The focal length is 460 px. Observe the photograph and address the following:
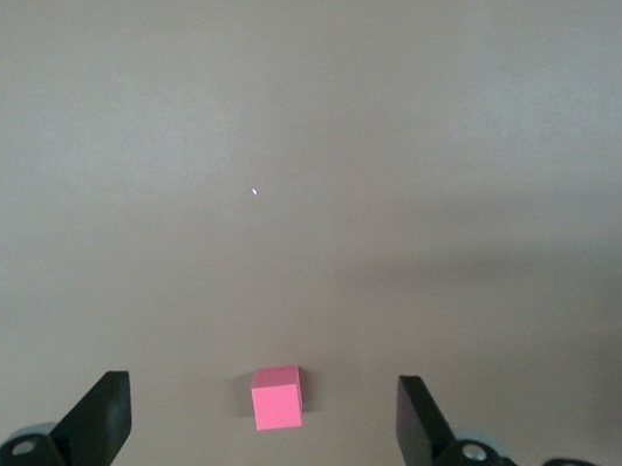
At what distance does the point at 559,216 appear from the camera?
2.067 feet

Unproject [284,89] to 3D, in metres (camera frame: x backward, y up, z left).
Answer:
(-0.596, 0.190, 0.036)

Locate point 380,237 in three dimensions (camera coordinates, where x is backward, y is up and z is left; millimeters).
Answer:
(-629, -6, -94)

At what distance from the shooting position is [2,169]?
60.4 centimetres

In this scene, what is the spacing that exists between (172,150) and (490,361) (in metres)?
0.534

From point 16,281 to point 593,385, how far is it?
0.838 m

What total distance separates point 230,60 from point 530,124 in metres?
0.406

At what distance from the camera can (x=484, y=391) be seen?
26.14 inches

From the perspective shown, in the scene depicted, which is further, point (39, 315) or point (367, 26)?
point (39, 315)

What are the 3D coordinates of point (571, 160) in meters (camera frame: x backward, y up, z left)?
(-0.619, 0.097, -0.349)

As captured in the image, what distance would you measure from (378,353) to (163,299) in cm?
31.5

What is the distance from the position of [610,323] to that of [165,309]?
62.9cm

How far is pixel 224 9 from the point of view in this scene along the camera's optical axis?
58.0 cm

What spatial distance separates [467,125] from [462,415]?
0.412 m

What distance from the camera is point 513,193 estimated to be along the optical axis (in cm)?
62.4

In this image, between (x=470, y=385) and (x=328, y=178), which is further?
(x=470, y=385)

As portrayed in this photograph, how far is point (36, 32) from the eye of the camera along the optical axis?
57.9 cm

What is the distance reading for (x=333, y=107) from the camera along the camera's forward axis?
60.1 centimetres

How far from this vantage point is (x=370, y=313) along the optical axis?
0.644 m

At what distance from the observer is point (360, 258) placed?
2.075ft

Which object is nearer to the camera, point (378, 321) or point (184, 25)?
point (184, 25)
